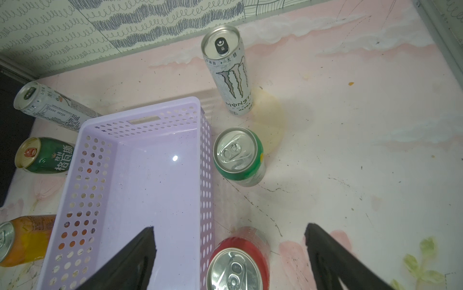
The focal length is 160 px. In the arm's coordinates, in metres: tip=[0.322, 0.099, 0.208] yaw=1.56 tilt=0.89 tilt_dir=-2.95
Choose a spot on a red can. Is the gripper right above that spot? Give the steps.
Red can: pixel (238, 269)
Where the gripper would land: (257, 222)
Gap right in the image: about -0.010 m
Gap up in the image: about -0.035 m
Image right, in the arm's axes = (cos(yaw), sin(yaw)) = (cos(1.56), sin(1.56)) = (0.011, 1.000)
Image up, in the arm's axes = (-sin(yaw), cos(yaw)) = (-1.000, 0.011)
Move = gap right * image right + gap up * image up = -0.010 * (0.011, 1.000) + (-0.035) * (-1.000, 0.011) = (0.035, -0.010) m
New position = tip + move = (0.322, 0.099) + (0.035, -0.010) = (0.357, 0.089) m
Length of the move = sqrt(0.035^2 + (-0.010)^2) = 0.036 m
Lined up (within 0.02 m)? 0.036 >= 0.02, so no
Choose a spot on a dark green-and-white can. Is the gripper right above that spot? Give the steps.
Dark green-and-white can: pixel (238, 149)
Where the gripper would land: (257, 222)
Gap right in the image: about -0.008 m
Gap up in the image: about 0.078 m
Image right, in the arm's axes = (cos(yaw), sin(yaw)) = (cos(1.56), sin(1.56)) = (0.011, 1.000)
Image up, in the arm's axes = (-sin(yaw), cos(yaw)) = (-1.000, 0.011)
Move = gap right * image right + gap up * image up = -0.008 * (0.011, 1.000) + 0.078 * (-1.000, 0.011) = (-0.078, -0.007) m
New position = tip + move = (0.322, 0.099) + (-0.078, -0.007) = (0.244, 0.092) m
Length of the move = sqrt((-0.078)^2 + (-0.007)^2) = 0.078 m
Lined up (within 0.02 m)? 0.078 >= 0.02, so no
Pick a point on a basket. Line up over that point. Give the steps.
Basket: pixel (139, 181)
Where the gripper would land: (257, 222)
Gap right in the image: about -0.244 m
Gap up in the image: about 0.069 m
Image right, in the arm's axes = (cos(yaw), sin(yaw)) = (cos(1.56), sin(1.56)) = (0.011, 1.000)
Image up, in the arm's axes = (-sin(yaw), cos(yaw)) = (-1.000, 0.011)
Move = gap right * image right + gap up * image up = -0.244 * (0.011, 1.000) + 0.069 * (-1.000, 0.011) = (-0.072, -0.243) m
New position = tip + move = (0.322, 0.099) + (-0.072, -0.243) = (0.250, -0.144) m
Length of the move = sqrt((-0.072)^2 + (-0.243)^2) = 0.253 m
Lined up before moving (within 0.02 m)? 0.253 >= 0.02, so no
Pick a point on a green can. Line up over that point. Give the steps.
Green can: pixel (44, 154)
Where the gripper would land: (257, 222)
Gap right in the image: about -0.360 m
Gap up in the image: about 0.098 m
Image right, in the arm's axes = (cos(yaw), sin(yaw)) = (cos(1.56), sin(1.56)) = (0.011, 1.000)
Image up, in the arm's axes = (-sin(yaw), cos(yaw)) = (-1.000, 0.011)
Move = gap right * image right + gap up * image up = -0.360 * (0.011, 1.000) + 0.098 * (-1.000, 0.011) = (-0.102, -0.359) m
New position = tip + move = (0.322, 0.099) + (-0.102, -0.359) = (0.220, -0.260) m
Length of the move = sqrt((-0.102)^2 + (-0.359)^2) = 0.373 m
Lined up before moving (within 0.02 m)? 0.373 >= 0.02, so no
